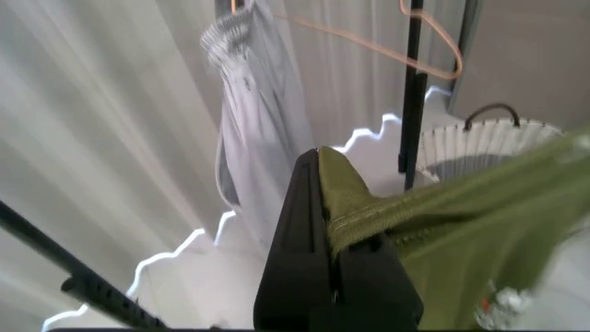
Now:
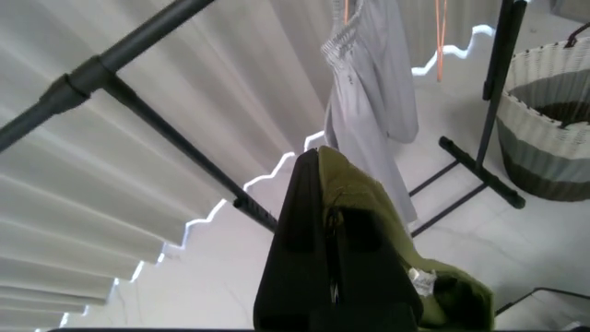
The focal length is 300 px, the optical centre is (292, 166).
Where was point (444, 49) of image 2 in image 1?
[359, 131]
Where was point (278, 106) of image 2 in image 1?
[188, 173]
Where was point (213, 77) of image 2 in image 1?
[105, 129]
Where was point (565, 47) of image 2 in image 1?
[464, 130]
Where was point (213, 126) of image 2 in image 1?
[99, 190]
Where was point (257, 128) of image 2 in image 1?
[160, 197]
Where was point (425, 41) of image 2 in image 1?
[345, 123]
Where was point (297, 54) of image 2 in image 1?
[212, 118]
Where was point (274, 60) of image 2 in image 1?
[185, 121]
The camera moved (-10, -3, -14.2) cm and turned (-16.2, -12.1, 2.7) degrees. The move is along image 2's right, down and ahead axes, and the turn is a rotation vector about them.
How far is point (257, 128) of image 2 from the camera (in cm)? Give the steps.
In image 1: (160, 197)
Lens distortion: small
With the camera's turn undone = (160, 197) rotated by (16.2, 12.1, -2.7) degrees = (229, 116)
Parallax in x = 229 − 257 = -28 px
Pixels from centre = 229 − 292 = -63 px
Depth = (focal length × move right − pixels from centre × move ahead) ÷ parallax = (300 × (-10) − (-63) × (-14.2)) ÷ (-28) = (-3000 − 894.6) ÷ (-28) = -3894.6 ÷ (-28) = 139.1 cm
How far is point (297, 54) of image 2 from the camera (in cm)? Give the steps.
In image 1: (212, 118)
Lens distortion: small
With the camera's turn undone = (212, 118) rotated by (16.2, 12.1, -2.7) degrees = (269, 30)
Parallax in x = 269 − 297 = -28 px
Pixels from centre = 269 − 292 = -23 px
Depth = (focal length × move right − pixels from centre × move ahead) ÷ parallax = (300 × (-10) − (-23) × (-14.2)) ÷ (-28) = (-3000 − 326.6) ÷ (-28) = -3326.6 ÷ (-28) = 118.8 cm
